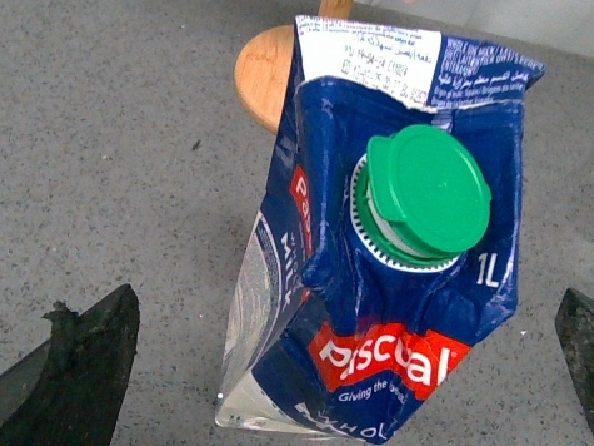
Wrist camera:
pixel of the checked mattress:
no checked mattress in this image
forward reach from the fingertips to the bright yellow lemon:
bright yellow lemon not found
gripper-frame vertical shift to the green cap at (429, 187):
up: 1.7 cm
